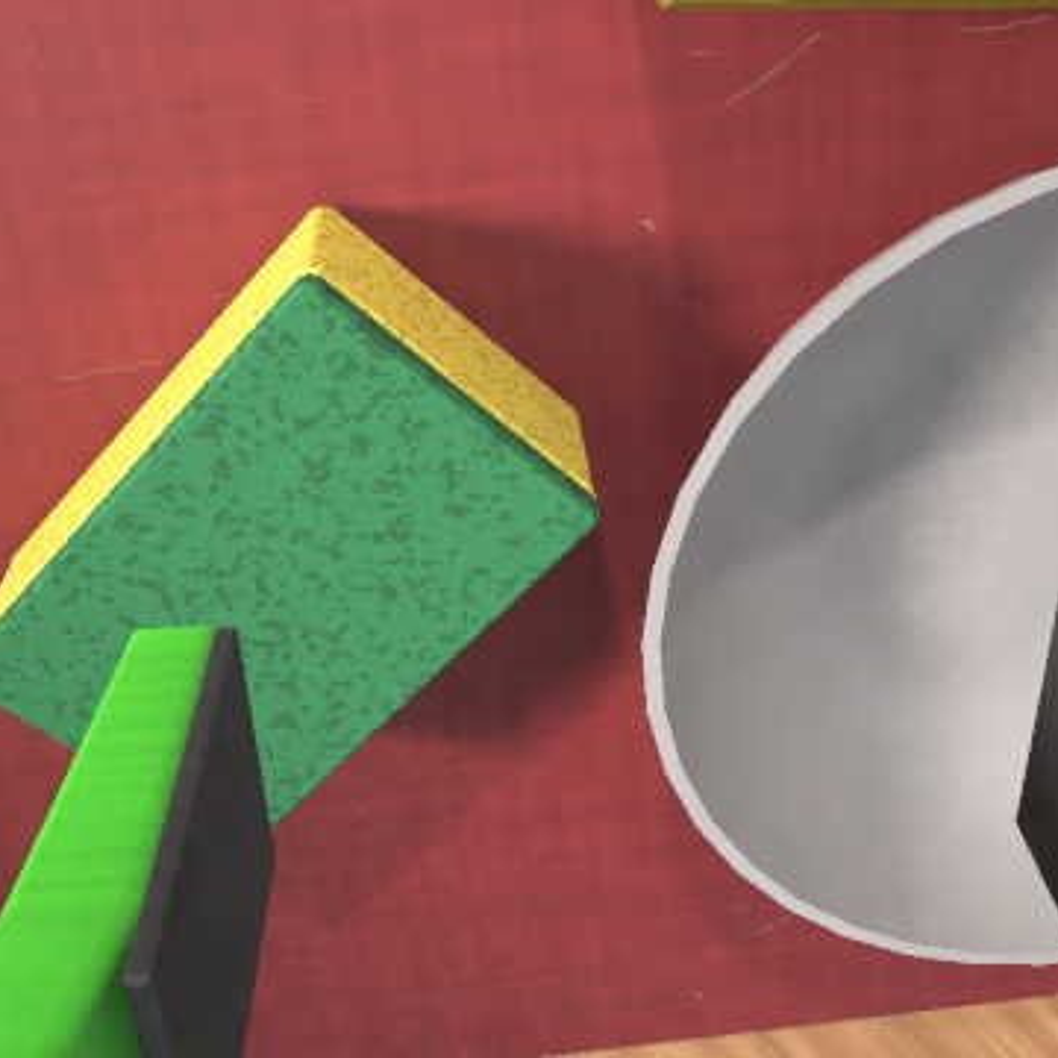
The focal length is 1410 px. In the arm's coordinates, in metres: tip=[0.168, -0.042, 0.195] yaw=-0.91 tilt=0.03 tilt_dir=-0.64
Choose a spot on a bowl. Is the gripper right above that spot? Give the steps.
Bowl: at (1035, 459)
Going straight down, the gripper lands at: (526, 165)
Gap right in the image ≈ 0.095 m
Gap up in the image ≈ -0.061 m
Image right, in the arm's axes = (cos(yaw), sin(yaw)) = (cos(-0.91), sin(-0.91)) = (0.614, -0.790)
Image up, in the arm's axes = (-sin(yaw), cos(yaw)) = (0.790, 0.614)
Move = gap right * image right + gap up * image up = 0.095 * (0.614, -0.790) + (-0.061) * (0.790, 0.614) = (0.010, -0.113) m
Goal = tip + move = (0.168, -0.042) + (0.010, -0.113) = (0.178, -0.155) m
Length of the move = sqrt(0.010^2 + (-0.113)^2) = 0.113 m
Lined up (within 0.02 m)? 0.113 >= 0.02, so no
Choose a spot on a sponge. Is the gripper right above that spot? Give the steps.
Sponge: at (301, 512)
Going straight down, the gripper lands at: (526, 165)
Gap right in the image ≈ -0.041 m
Gap up in the image ≈ -0.043 m
Image right, in the arm's axes = (cos(yaw), sin(yaw)) = (cos(-0.91), sin(-0.91)) = (0.614, -0.790)
Image up, in the arm's axes = (-sin(yaw), cos(yaw)) = (0.790, 0.614)
Move = gap right * image right + gap up * image up = -0.041 * (0.614, -0.790) + (-0.043) * (0.790, 0.614) = (-0.059, 0.006) m
Goal = tip + move = (0.168, -0.042) + (-0.059, 0.006) = (0.109, -0.036) m
Length of the move = sqrt((-0.059)^2 + 0.006^2) = 0.059 m
Lined up (within 0.02 m)? 0.059 >= 0.02, so no
